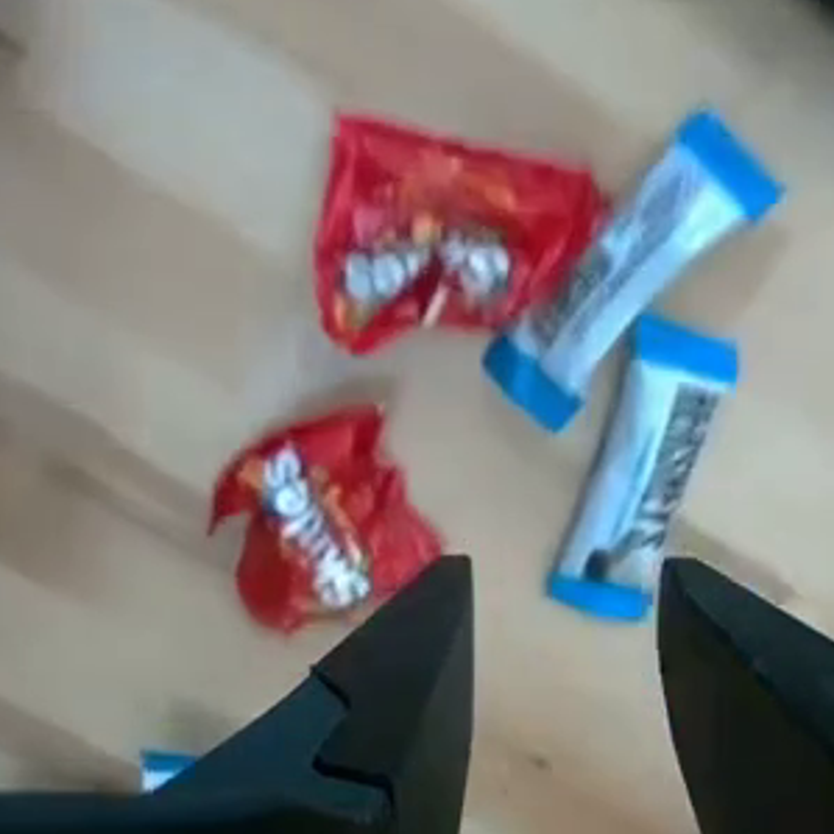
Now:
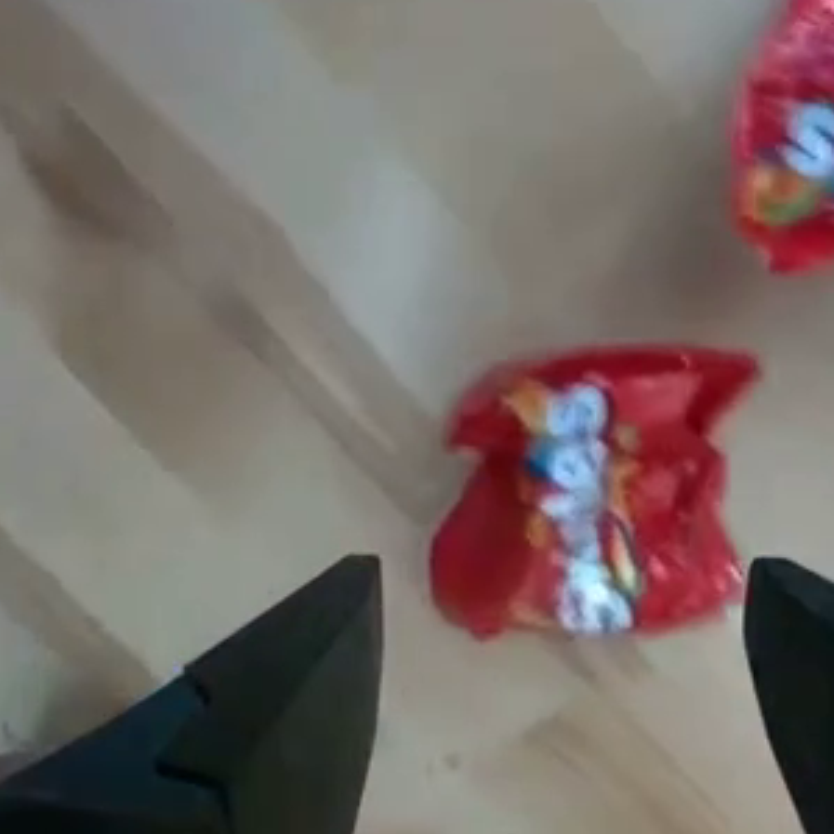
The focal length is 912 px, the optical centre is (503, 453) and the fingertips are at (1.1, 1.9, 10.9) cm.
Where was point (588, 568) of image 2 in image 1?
[332, 563]
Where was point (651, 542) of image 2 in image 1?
[367, 534]
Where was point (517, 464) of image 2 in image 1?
[262, 512]
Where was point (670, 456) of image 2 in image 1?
[359, 477]
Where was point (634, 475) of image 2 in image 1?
[341, 496]
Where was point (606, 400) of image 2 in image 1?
[298, 454]
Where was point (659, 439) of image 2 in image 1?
[340, 468]
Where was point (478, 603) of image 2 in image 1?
[275, 608]
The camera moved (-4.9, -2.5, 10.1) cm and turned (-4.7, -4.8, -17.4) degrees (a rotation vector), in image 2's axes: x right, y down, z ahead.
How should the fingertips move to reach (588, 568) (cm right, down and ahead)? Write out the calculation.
Same point in image 1: (332, 563)
Lens distortion: small
Without the rotation = (332, 563) rotated by (4.7, 4.8, 17.4) degrees = (396, 444)
Shift in x = 396 - 588 = -192 px
Pixels from centre = 396 - 503 = -107 px
Depth = (focal length · move right - pixels from centre · move ahead) / shift = (912 · (-4.9) - (-107) · 10.1) / (-192) = (-4468.8 - (-1080.7)) / (-192) = -3388.1 / (-192) = 17.6 cm
Right of the camera = (x - centre x) · depth / focal length = (588 - 503) · 17.6 / 912 = 1.6 cm
Down from the camera = (y - centre y) · depth / focal length = (568 - 453) · 17.6 / 912 = 2.2 cm
Offset = (right, down, depth) - fingertips = (1.6, 2.2, 17.6) - (1.1, 1.9, 10.9) = (0.5, 0.3, 6.7) cm
Between the fingers? no
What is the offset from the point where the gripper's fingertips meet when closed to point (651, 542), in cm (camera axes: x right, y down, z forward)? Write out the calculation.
Same point in image 1: (367, 534)
Lens distortion: small
Without the rotation = (367, 534) rotated by (4.7, 4.8, 17.4) degrees = (437, 427)
Shift in x = 437 - 651 = -214 px
Pixels from centre = 437 - 503 = -66 px
Depth = (focal length · move right - pixels from centre · move ahead) / shift = (912 · (-4.9) - (-66) · 10.1) / (-214) = (-4468.8 - (-666.6)) / (-214) = -3802.2 / (-214) = 17.8 cm
Right of the camera = (x - centre x) · depth / focal length = (651 - 503) · 17.8 / 912 = 2.9 cm
Down from the camera = (y - centre y) · depth / focal length = (542 - 453) · 17.8 / 912 = 1.7 cm
Offset = (right, down, depth) - fingertips = (2.9, 1.7, 17.8) - (1.1, 1.9, 10.9) = (1.8, -0.2, 6.9) cm
Between the fingers? no
